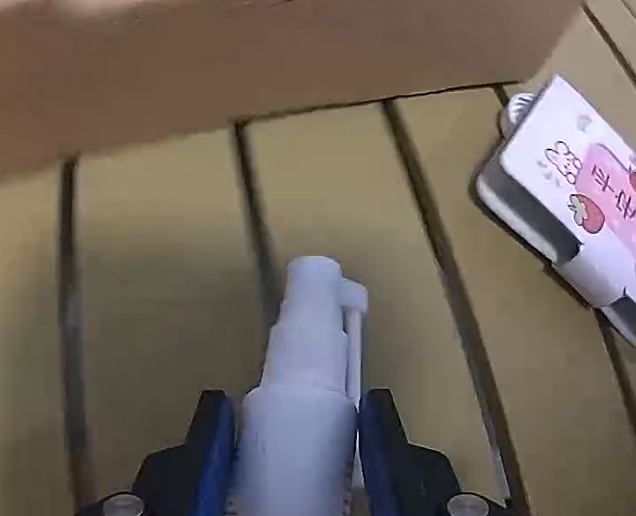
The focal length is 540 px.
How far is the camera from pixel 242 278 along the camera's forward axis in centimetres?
15.8

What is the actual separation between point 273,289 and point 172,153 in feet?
0.190

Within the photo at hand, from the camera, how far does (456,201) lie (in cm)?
18.9

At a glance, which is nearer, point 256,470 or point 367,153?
point 256,470

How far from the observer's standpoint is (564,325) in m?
0.176

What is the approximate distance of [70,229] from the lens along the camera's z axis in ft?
0.504

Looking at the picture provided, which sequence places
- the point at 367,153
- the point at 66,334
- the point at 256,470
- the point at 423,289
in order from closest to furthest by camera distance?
the point at 256,470
the point at 66,334
the point at 423,289
the point at 367,153

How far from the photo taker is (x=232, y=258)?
16.0 centimetres

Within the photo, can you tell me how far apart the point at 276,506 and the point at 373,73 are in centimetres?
14.3

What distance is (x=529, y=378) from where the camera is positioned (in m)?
0.163

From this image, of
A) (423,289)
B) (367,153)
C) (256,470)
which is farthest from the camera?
(367,153)

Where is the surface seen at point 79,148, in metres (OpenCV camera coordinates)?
(-0.076, -0.035, 0.160)

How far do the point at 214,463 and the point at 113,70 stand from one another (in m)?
0.108

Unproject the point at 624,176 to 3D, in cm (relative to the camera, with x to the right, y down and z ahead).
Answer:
(12.0, -3.2, 18.8)

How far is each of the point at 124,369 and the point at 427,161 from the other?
12.6cm

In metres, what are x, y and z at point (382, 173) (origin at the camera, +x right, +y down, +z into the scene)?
(0.023, -0.030, 0.188)

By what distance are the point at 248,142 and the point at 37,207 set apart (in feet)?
0.242

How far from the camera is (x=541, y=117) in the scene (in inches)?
7.18

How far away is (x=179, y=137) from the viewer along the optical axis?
0.578 feet

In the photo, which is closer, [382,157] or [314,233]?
[314,233]

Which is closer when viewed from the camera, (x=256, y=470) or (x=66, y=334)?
(x=256, y=470)

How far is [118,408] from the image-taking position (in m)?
0.133

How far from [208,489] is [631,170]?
0.195 m
